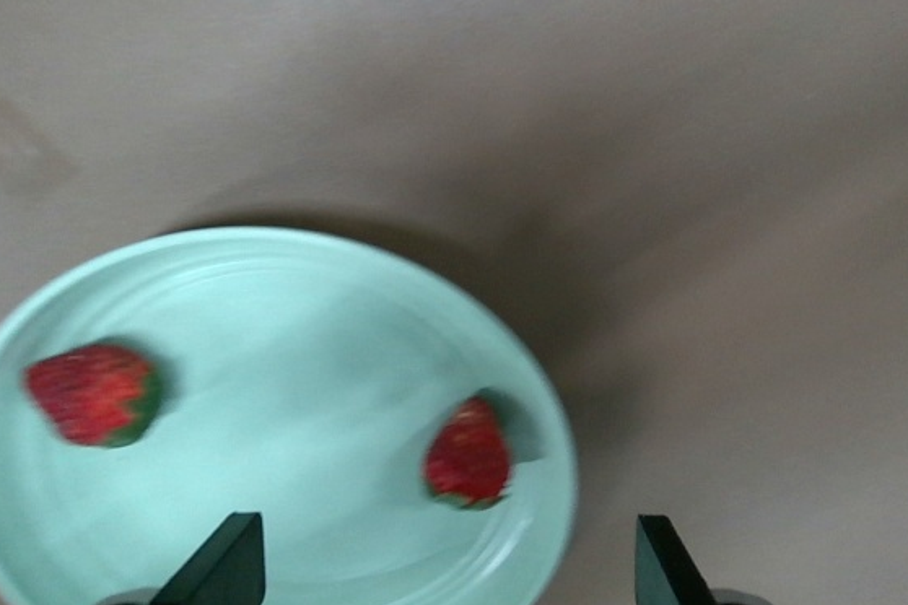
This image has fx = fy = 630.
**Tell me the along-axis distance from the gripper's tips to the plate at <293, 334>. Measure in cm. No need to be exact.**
5

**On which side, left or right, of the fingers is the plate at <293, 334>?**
left

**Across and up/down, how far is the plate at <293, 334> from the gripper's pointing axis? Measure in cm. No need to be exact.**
left by 6; up by 4

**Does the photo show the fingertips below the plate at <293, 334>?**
yes

